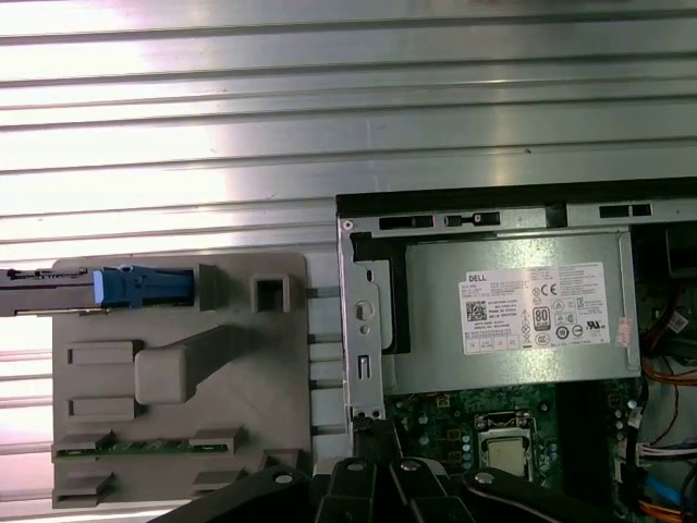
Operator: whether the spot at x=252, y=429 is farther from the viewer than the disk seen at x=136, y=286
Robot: yes
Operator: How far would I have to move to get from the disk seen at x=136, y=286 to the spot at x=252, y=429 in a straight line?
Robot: 18 cm
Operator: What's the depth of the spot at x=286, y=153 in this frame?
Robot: 38 cm
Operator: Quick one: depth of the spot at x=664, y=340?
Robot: 33 cm
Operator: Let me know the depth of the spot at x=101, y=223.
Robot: 38 cm
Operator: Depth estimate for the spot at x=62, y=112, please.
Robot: 38 cm
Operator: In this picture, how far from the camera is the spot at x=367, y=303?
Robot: 21 cm
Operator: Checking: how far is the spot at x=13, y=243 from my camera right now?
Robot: 37 cm
